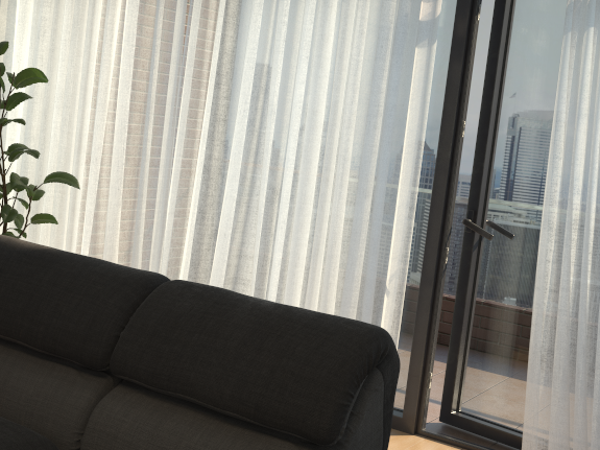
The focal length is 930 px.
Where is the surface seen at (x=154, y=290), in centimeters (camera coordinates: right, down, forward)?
(-38, 17, 243)

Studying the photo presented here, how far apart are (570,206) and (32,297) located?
1.83 m

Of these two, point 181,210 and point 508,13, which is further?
point 181,210

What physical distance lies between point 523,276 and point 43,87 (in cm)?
253

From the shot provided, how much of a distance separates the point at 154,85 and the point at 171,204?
22.4 inches

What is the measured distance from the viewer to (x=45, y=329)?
244 centimetres

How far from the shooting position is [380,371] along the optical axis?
86.7 inches

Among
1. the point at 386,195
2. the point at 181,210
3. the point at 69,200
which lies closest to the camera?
the point at 386,195

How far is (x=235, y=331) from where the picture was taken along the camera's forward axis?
224 cm

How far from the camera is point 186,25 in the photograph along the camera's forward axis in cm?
459

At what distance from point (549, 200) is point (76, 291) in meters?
1.72

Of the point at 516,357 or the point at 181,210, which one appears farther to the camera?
the point at 181,210

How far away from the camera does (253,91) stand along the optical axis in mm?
4061

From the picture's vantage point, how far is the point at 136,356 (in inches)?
90.1

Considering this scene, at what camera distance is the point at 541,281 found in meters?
3.29

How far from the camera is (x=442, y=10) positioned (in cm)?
394

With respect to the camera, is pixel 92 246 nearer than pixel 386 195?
No

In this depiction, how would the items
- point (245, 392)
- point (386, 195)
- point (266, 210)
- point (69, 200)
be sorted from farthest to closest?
point (69, 200) → point (266, 210) → point (386, 195) → point (245, 392)

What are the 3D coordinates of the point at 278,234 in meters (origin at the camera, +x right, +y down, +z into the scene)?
(-0.10, 0.04, 4.02)

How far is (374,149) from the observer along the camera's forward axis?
3.80 m

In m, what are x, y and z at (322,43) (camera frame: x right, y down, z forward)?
(0.10, -0.77, 3.90)

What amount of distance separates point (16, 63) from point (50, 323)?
105 inches

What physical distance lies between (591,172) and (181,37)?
1.92 metres
